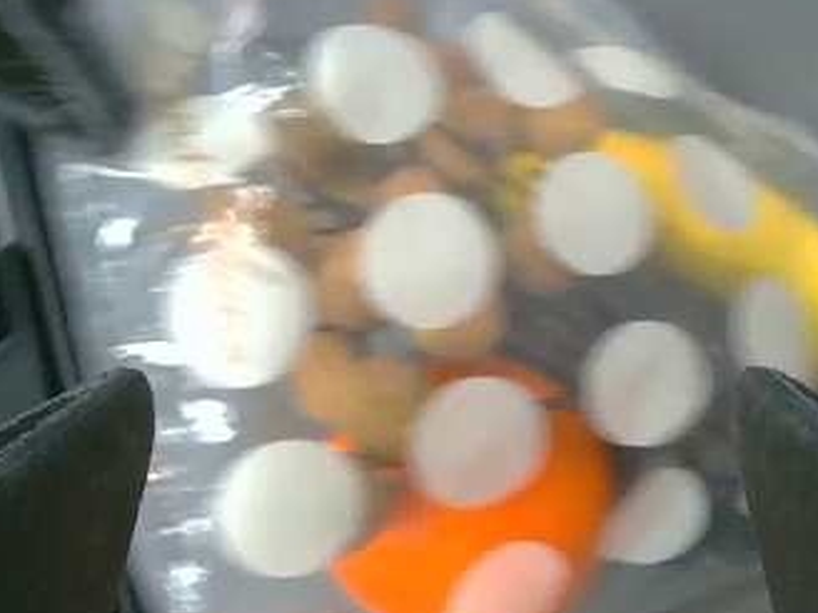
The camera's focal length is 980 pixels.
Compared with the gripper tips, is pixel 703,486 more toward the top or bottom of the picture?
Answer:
Bottom.
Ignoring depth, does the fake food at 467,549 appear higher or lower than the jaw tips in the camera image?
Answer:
Lower.
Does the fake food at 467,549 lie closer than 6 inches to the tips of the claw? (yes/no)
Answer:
Yes.
